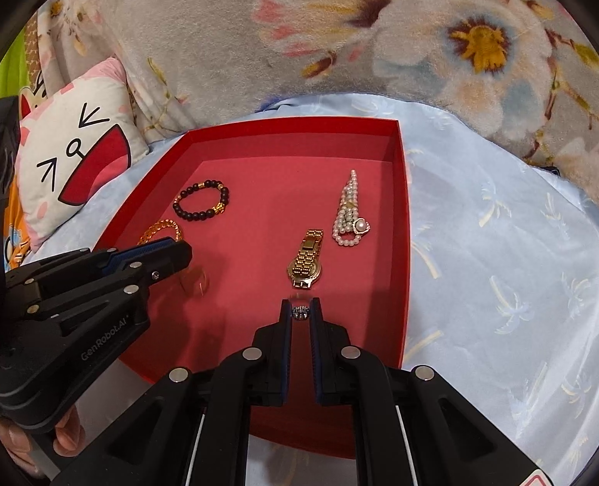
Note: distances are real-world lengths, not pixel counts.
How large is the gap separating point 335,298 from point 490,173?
0.197 metres

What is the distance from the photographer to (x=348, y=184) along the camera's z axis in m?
0.192

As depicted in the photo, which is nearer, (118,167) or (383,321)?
(383,321)

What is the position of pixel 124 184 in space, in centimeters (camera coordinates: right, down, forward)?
(-28.1, -9.6, 29.8)

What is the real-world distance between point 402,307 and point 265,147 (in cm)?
21.9

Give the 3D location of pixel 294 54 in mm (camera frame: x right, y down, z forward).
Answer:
(-7, -237, 229)

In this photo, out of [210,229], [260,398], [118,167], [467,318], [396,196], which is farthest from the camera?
[118,167]

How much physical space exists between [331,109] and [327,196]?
14.0 centimetres

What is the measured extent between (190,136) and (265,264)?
20.2 centimetres

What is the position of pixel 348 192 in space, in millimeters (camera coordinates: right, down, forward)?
(38, -40, 181)

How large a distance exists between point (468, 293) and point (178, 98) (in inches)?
19.47

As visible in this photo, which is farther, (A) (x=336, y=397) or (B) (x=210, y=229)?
(B) (x=210, y=229)

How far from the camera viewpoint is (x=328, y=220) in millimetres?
190

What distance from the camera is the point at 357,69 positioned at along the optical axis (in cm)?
22.3

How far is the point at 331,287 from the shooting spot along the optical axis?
0.512 ft

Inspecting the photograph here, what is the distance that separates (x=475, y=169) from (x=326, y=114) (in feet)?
0.609

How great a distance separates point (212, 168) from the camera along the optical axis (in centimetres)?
26.9

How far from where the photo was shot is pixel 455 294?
14.0 cm

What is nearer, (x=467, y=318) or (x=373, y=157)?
(x=467, y=318)

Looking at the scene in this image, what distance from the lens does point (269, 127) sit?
22.8 cm

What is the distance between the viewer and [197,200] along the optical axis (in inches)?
9.32

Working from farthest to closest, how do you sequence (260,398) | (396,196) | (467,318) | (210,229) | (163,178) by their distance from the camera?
1. (163,178)
2. (210,229)
3. (396,196)
4. (467,318)
5. (260,398)

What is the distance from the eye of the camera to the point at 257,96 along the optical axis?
1.021 feet
